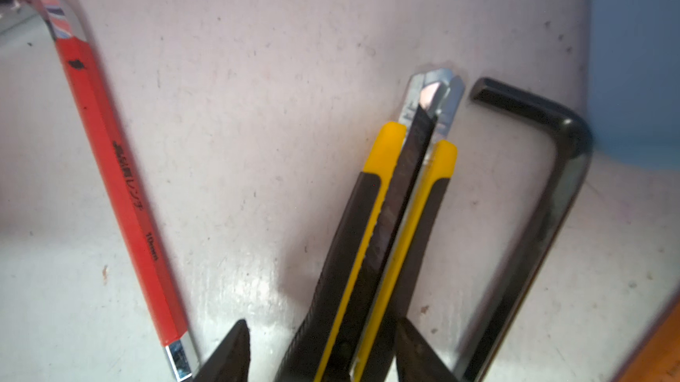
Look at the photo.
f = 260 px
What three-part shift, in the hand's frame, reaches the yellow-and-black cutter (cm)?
1 centimetre right, 1 centimetre down and 0 centimetres back
